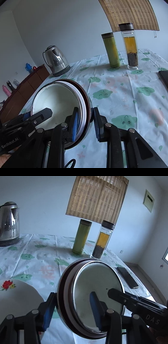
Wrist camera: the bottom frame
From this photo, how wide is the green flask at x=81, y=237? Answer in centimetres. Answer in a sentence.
The green flask at x=81, y=237 has a width of 5.9 centimetres.
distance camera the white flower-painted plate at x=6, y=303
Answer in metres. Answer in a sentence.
The camera is separated from the white flower-painted plate at x=6, y=303 by 0.162 metres.
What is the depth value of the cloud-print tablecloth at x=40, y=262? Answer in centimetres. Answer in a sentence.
From where the picture was taken, the cloud-print tablecloth at x=40, y=262 is about 34.5 centimetres away.
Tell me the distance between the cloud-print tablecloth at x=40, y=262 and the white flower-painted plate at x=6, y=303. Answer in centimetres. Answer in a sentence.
As the crow flies, the cloud-print tablecloth at x=40, y=262 to the white flower-painted plate at x=6, y=303 is 21.8 centimetres.
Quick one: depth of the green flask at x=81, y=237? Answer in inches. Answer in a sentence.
The green flask at x=81, y=237 appears at a camera distance of 17.0 inches.
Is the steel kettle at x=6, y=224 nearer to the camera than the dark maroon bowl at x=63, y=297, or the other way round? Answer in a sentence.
Looking at the dark maroon bowl at x=63, y=297 and the steel kettle at x=6, y=224, the camera sits closer to the dark maroon bowl.
